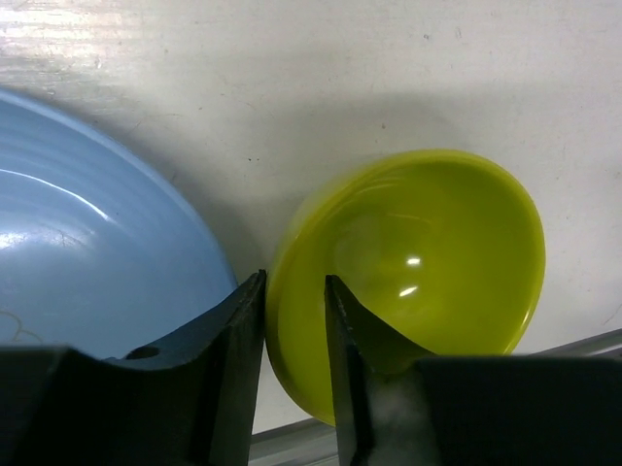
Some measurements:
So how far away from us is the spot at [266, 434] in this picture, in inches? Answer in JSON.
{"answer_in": 8.4}
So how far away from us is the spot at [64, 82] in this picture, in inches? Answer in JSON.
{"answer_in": 5.2}
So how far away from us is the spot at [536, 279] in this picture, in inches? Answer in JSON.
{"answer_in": 6.3}
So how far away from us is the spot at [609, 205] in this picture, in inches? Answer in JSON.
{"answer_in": 9.2}
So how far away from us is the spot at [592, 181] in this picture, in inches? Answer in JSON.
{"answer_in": 8.7}
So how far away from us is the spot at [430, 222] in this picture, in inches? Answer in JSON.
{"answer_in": 6.8}
